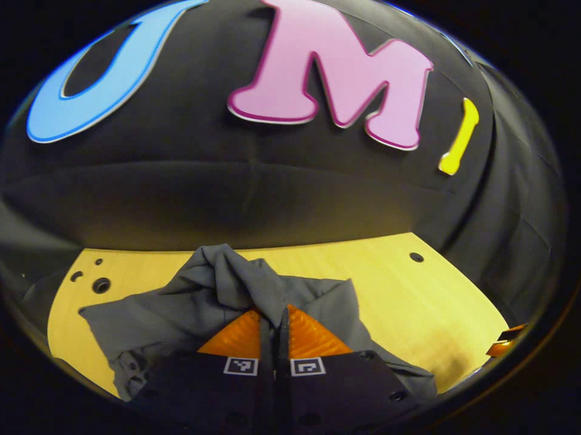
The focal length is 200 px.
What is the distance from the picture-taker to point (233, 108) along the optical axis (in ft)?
0.634

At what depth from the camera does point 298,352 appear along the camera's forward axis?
76 millimetres

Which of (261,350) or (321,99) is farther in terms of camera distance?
(321,99)

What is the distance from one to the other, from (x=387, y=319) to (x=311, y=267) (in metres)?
0.211

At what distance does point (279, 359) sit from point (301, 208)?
302 millimetres

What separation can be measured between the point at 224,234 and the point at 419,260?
0.560 metres

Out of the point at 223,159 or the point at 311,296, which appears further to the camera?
the point at 311,296

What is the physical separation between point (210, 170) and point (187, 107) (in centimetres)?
10.8

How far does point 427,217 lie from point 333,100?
1.966 feet

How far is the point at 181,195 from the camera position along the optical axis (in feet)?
0.859

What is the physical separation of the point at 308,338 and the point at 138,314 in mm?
203

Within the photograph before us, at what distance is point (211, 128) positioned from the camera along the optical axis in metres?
0.206

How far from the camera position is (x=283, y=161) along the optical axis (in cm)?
26.9

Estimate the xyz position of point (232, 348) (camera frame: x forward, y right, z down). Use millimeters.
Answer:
(76, -29, 78)

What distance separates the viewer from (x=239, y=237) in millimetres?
373

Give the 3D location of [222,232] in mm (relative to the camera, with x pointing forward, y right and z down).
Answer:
(348, -128, 33)

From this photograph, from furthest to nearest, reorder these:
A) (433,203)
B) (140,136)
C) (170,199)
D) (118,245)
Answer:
(433,203), (118,245), (170,199), (140,136)

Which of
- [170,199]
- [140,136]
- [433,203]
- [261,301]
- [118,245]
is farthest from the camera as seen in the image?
[433,203]

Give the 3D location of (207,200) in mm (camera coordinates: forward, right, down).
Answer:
(284, -129, -32)

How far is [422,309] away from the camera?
0.311 m

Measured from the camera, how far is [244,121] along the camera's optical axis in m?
0.212

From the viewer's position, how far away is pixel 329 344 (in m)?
0.084

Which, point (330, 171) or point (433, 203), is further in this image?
point (433, 203)
